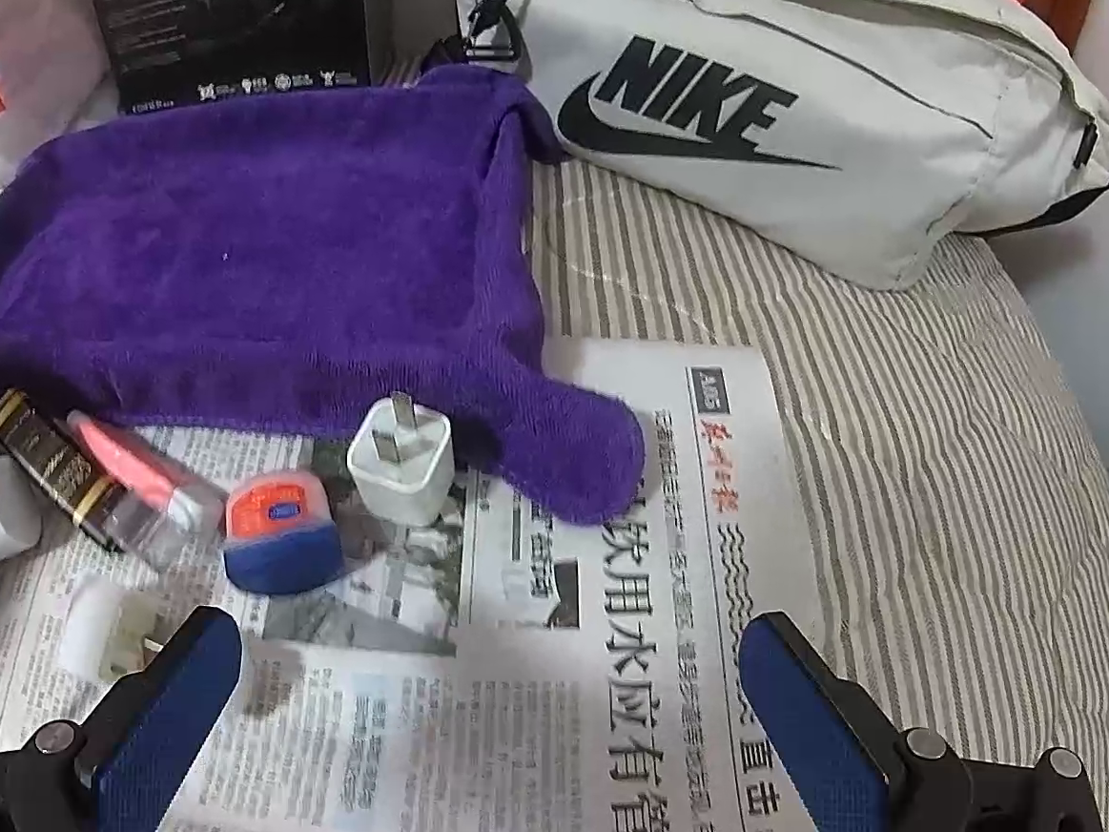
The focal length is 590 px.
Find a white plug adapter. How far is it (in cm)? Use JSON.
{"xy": [401, 447], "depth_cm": 16.8}
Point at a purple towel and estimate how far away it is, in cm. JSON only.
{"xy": [279, 262], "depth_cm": 24.7}
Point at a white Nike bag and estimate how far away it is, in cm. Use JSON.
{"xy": [725, 34], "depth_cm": 20.2}
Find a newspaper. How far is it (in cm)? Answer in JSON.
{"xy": [497, 792], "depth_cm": 13.7}
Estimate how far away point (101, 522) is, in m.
0.168
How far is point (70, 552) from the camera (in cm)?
17.3
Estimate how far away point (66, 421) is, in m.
0.190
